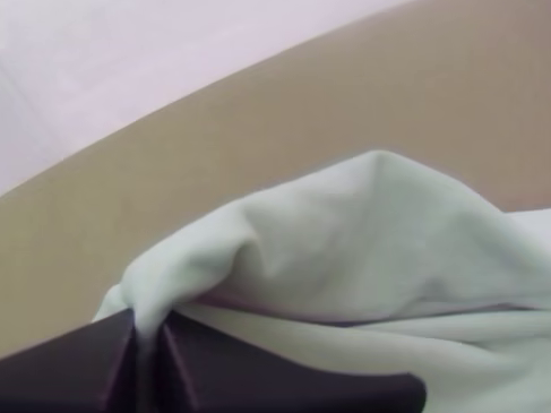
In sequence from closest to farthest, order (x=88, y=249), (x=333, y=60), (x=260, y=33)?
1. (x=88, y=249)
2. (x=333, y=60)
3. (x=260, y=33)

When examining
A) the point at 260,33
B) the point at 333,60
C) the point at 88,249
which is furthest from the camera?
the point at 260,33

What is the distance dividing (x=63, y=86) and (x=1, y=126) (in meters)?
0.087

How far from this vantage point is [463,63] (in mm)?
335

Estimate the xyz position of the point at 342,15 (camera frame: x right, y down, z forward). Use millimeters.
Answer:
(110, -259, 496)

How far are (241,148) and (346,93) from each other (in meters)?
0.103

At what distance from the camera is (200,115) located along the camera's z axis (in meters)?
0.298

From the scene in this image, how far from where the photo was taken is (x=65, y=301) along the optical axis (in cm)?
22.5

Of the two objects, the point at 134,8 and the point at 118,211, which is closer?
the point at 118,211

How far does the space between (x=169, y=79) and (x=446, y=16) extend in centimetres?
33.9

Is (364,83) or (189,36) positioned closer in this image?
(364,83)

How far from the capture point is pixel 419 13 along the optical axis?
1.213ft

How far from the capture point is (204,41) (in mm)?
431

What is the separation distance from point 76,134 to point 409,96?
36.7cm

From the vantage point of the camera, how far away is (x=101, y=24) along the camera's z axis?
13.66 inches

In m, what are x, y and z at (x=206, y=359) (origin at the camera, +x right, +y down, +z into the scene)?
(-0.011, 0.026, 0.062)

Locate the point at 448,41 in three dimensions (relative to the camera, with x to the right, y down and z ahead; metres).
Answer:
(0.191, -0.162, 0.349)

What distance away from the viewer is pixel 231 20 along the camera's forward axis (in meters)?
0.432

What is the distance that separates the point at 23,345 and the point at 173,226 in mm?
133

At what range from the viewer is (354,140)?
28.8 cm

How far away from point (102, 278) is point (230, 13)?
1.126 feet

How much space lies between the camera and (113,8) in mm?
343

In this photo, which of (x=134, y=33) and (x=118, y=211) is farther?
(x=134, y=33)
